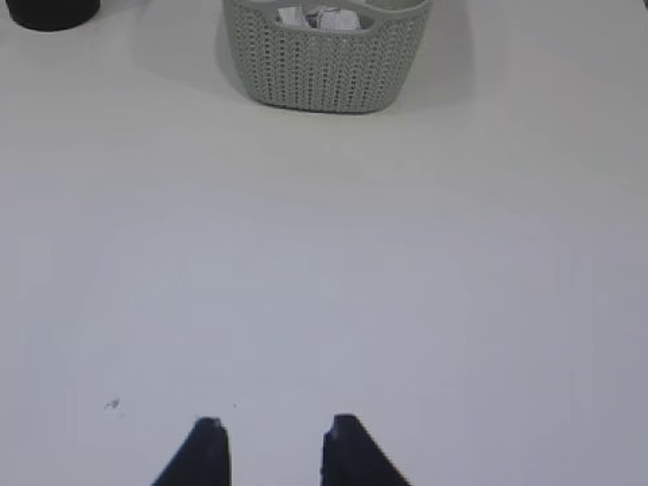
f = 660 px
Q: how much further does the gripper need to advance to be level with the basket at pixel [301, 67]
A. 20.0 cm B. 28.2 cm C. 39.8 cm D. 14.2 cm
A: C. 39.8 cm
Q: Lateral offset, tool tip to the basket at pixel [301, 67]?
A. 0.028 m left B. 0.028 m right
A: B. 0.028 m right
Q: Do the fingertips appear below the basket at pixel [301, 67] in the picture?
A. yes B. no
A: A. yes
